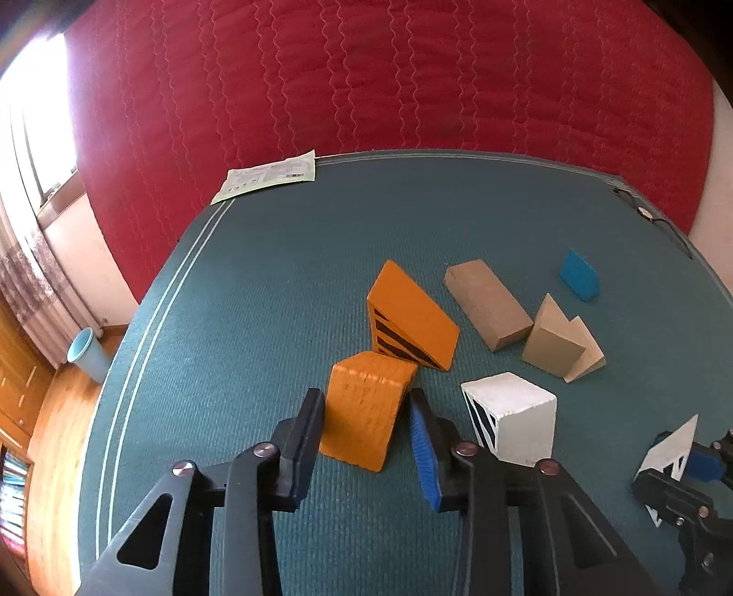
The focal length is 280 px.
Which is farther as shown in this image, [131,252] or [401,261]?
[131,252]

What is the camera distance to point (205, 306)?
0.187 m

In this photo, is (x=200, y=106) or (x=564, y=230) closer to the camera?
(x=564, y=230)

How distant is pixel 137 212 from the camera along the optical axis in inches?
16.72

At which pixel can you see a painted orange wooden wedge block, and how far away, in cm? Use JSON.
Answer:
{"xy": [367, 413], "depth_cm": 11.2}

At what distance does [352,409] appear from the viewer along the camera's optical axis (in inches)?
4.45

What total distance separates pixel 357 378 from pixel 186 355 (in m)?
0.124

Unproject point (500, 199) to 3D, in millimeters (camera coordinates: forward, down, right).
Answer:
(259, -131, 143)

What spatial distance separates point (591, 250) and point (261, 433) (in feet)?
0.987

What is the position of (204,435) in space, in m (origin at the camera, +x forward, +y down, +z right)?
(0.123, 0.061, -0.087)

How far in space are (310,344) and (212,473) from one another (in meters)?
0.097

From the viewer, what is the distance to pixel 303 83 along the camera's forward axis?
1.004ft

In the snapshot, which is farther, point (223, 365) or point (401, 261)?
point (401, 261)

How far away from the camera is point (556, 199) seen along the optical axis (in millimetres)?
265

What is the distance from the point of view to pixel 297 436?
0.282 feet

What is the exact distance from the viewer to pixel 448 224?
22.8cm

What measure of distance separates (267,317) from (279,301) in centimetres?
1.4

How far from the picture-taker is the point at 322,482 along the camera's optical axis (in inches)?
4.25
